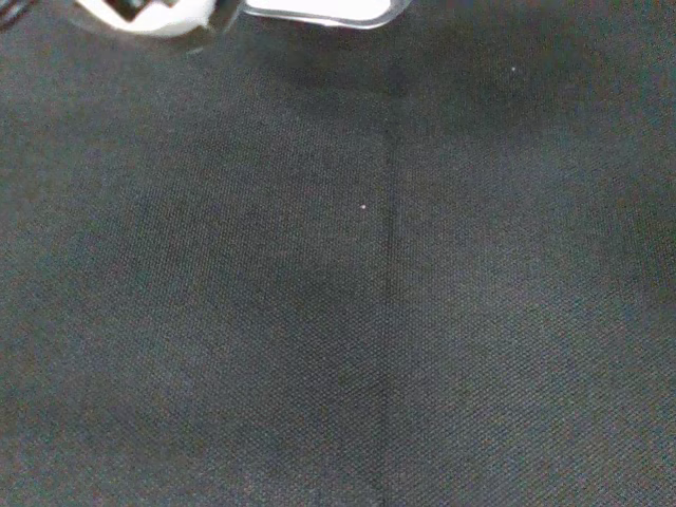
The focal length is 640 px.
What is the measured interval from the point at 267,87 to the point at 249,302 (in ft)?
0.202

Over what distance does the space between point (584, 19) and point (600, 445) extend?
121mm

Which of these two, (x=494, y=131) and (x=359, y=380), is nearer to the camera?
(x=359, y=380)

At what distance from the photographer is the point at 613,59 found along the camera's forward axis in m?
0.181

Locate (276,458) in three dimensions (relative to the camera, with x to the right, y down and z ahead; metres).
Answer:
(-0.013, 0.041, 0.130)

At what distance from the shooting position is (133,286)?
14.4 cm

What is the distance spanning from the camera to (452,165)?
16.2cm

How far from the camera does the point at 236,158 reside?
0.160 metres

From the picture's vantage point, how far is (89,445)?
12.9 centimetres

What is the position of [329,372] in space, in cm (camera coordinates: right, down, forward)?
(-0.3, 2.5, 13.7)

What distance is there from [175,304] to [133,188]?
0.107 ft

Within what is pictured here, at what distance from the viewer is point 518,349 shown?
0.141 metres

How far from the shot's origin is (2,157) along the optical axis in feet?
0.520

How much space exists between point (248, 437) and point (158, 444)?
0.018m

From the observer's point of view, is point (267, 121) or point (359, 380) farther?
point (267, 121)

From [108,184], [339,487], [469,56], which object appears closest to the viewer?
[339,487]

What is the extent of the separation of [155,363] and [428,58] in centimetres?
10.7

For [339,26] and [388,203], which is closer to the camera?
[388,203]

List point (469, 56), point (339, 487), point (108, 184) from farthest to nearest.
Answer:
point (469, 56), point (108, 184), point (339, 487)

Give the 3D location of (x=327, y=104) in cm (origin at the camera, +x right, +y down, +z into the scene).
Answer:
(-0.3, -3.9, 16.9)

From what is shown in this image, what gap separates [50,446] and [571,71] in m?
0.157

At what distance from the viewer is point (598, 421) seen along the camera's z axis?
13.6 centimetres

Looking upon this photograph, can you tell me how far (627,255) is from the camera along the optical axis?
0.154 metres
